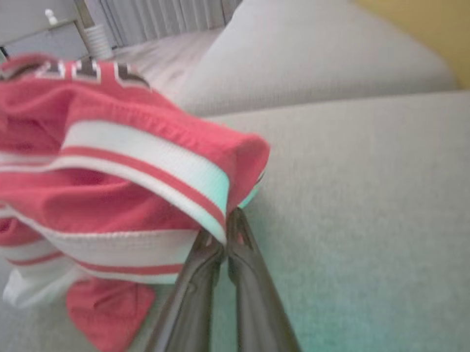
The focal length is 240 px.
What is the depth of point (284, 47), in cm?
53.7
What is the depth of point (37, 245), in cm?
12.0
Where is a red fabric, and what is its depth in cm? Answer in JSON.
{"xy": [109, 303], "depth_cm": 13.5}
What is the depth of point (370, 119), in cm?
25.0
